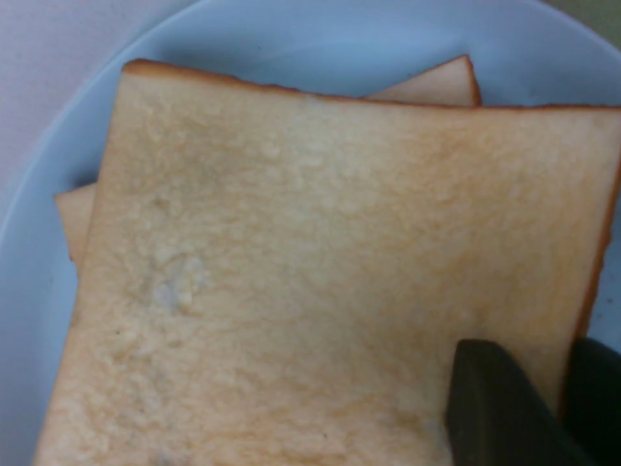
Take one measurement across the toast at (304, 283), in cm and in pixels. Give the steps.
True size ~ 10.4 cm
Edge pixels: (83, 262), (586, 311)
Apparent size = sqrt((586 - 83)**2 + (311 - 262)**2) = 505 px
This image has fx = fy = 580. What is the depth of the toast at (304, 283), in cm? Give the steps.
Depth = focal length * true size / apparent size = 580 * 10.4 / 505 = 11.9 cm
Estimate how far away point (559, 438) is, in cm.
8.0
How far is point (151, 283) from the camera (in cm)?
12.5
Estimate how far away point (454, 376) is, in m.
0.113
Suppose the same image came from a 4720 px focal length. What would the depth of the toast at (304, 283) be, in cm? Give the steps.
Depth = focal length * true size / apparent size = 4720 * 10.4 / 505 = 97.2 cm
